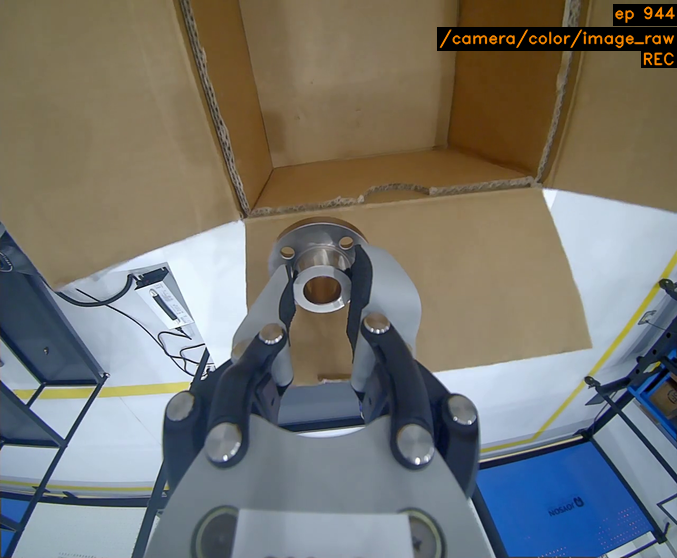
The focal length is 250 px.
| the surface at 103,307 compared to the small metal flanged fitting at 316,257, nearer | the small metal flanged fitting at 316,257 |
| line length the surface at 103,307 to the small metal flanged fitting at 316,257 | 1416 mm |
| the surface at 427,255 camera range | 166 mm |
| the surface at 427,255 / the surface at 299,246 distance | 89 mm |
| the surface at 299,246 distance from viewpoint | 129 mm |
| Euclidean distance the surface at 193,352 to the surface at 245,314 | 1090 mm |
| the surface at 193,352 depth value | 1310 mm |
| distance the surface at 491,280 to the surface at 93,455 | 2859 mm |
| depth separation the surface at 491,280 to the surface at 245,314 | 291 mm |
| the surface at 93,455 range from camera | 1753 mm |
